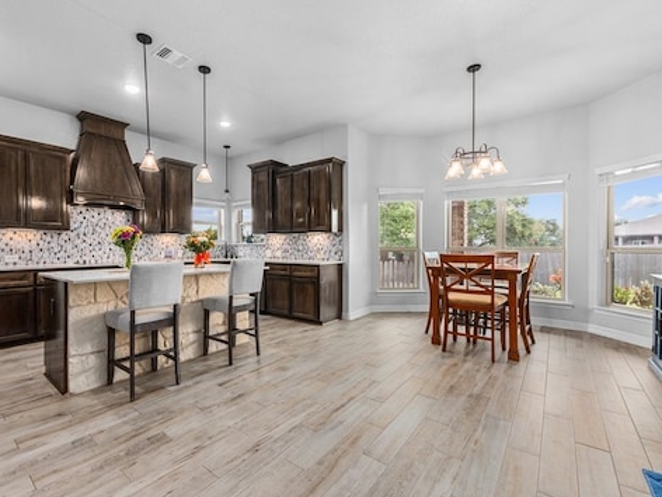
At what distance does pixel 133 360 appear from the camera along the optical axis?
7.77 ft

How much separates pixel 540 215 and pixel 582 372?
2714 millimetres

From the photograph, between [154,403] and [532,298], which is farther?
[532,298]

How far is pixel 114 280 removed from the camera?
255cm

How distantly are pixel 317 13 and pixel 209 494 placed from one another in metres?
3.35

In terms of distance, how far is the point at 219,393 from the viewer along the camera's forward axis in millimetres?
2575

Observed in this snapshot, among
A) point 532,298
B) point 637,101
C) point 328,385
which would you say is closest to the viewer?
point 328,385

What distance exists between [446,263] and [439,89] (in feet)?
7.05

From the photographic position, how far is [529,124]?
17.4 ft

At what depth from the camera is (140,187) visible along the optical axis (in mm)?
4883

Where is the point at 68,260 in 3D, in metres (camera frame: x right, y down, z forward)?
(-3.77, 0.17, 4.32)

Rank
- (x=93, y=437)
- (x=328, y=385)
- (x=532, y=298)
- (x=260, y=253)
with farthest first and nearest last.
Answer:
(x=260, y=253) → (x=532, y=298) → (x=328, y=385) → (x=93, y=437)

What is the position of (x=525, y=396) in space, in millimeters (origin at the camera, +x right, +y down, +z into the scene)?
(1477, 1155, 2775)

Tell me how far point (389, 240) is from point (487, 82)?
281 cm

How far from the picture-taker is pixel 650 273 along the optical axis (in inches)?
173

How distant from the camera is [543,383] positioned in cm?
305

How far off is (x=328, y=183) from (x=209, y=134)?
7.58 feet

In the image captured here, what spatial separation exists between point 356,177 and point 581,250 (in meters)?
3.27

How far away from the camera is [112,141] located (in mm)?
4609

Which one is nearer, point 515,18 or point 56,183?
point 515,18

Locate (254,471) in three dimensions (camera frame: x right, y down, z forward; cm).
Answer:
(-42, 118, 172)

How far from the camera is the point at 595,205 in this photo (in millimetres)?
4821

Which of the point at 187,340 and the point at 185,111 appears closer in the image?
the point at 187,340
